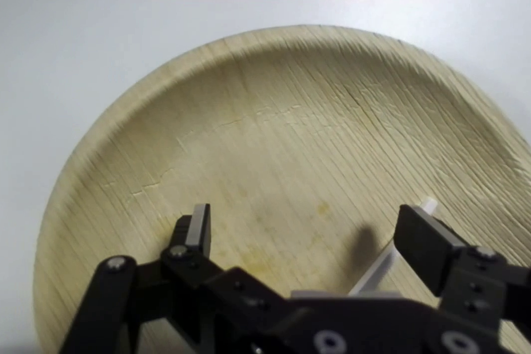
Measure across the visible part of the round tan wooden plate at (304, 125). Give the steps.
True span ≈ 21.2 cm
Edges: (45, 211), (511, 124)
Apparent span = sqrt((511 - 45)^2 + (211 - 124)^2) = 474 px
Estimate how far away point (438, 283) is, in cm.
13.5
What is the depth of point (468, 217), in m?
0.180
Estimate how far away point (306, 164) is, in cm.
18.4
